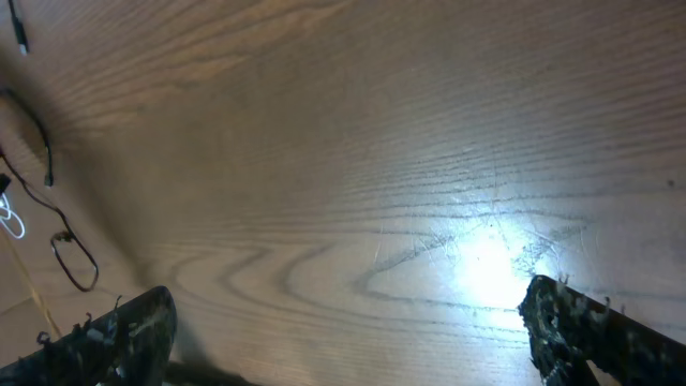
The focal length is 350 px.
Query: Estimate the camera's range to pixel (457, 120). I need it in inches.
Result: Approximately 9.1 in.
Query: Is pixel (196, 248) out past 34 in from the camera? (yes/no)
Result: No.
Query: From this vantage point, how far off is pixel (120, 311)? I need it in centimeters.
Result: Approximately 7.6 cm.
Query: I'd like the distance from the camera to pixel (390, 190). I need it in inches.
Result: Approximately 10.8 in.
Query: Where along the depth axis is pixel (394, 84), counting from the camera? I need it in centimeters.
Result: Approximately 24.4 cm.
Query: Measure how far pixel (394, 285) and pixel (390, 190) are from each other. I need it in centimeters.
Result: Approximately 8.8 cm.
